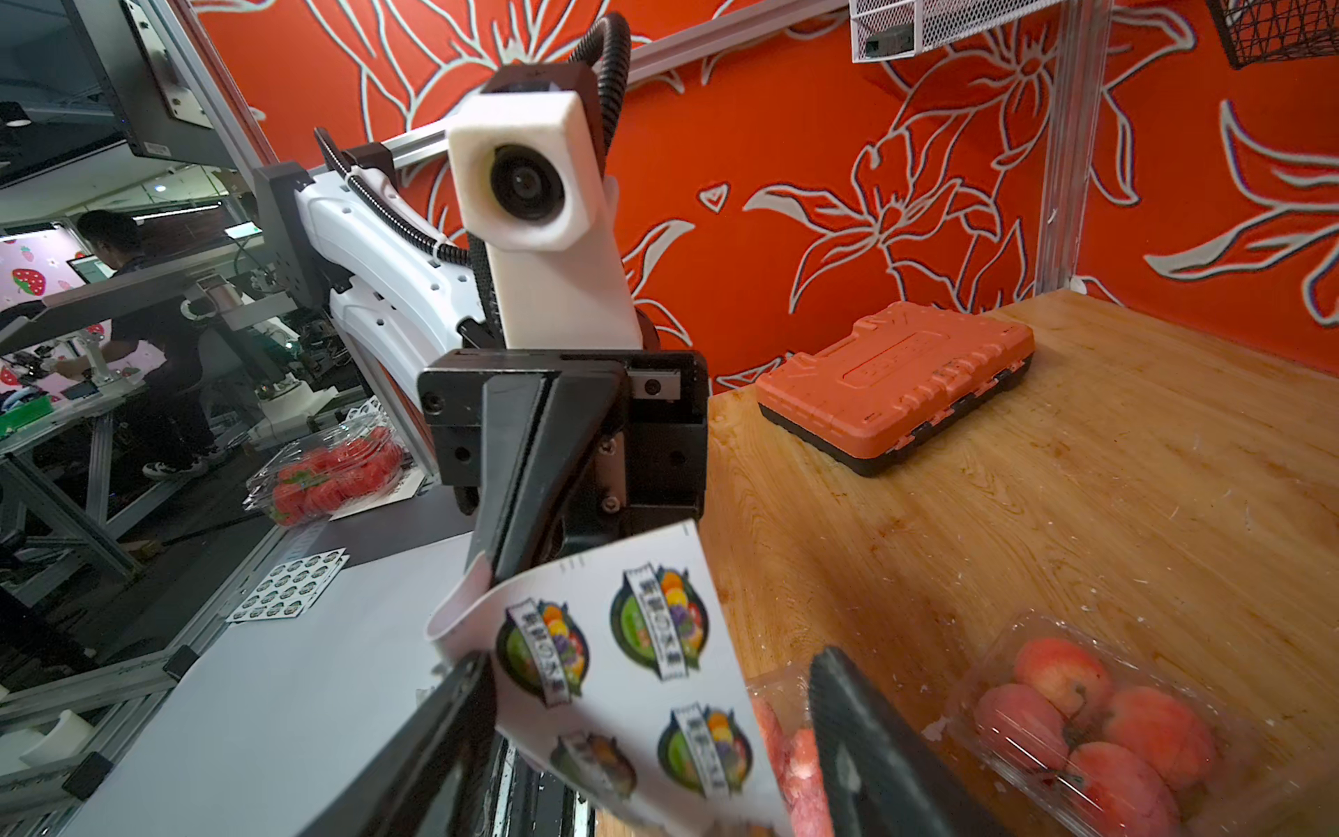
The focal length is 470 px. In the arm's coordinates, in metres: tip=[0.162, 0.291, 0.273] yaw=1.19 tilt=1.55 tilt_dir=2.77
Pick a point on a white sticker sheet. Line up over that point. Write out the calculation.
White sticker sheet: pixel (625, 707)
Where the gripper would land: (658, 675)
Offset right in the image: about -0.005 m
Offset up in the image: about -0.009 m
Image right, in the arm's axes = (cos(yaw), sin(yaw)) = (cos(1.19), sin(1.19)) = (0.372, 0.928)
Image up, in the arm's axes = (-sin(yaw), cos(yaw)) = (-0.928, 0.372)
Move = offset right * image right + offset up * image up = -0.005 * (0.372, 0.928) + (-0.009) * (-0.928, 0.372) = (0.006, -0.008) m
New position = tip + move = (0.162, 0.291) + (0.006, -0.008) = (0.168, 0.283) m
Distance to move = sqrt(0.006^2 + (-0.008)^2) = 0.010 m
Already lined up (within 0.02 m)? 0.010 < 0.02, so yes
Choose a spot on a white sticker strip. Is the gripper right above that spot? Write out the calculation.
White sticker strip: pixel (523, 612)
Where the gripper would land: (658, 675)
Offset right in the image: about -0.021 m
Offset up in the image: about 0.000 m
Image right, in the arm's axes = (cos(yaw), sin(yaw)) = (cos(1.19), sin(1.19)) = (0.372, 0.928)
Image up, in the arm's axes = (-sin(yaw), cos(yaw)) = (-0.928, 0.372)
Move = offset right * image right + offset up * image up = -0.021 * (0.372, 0.928) + 0.000 * (-0.928, 0.372) = (-0.008, -0.019) m
New position = tip + move = (0.162, 0.291) + (-0.008, -0.019) = (0.154, 0.272) m
Distance to move = sqrt((-0.008)^2 + (-0.019)^2) = 0.021 m
Lined up (within 0.02 m)? 0.021 >= 0.02, so no
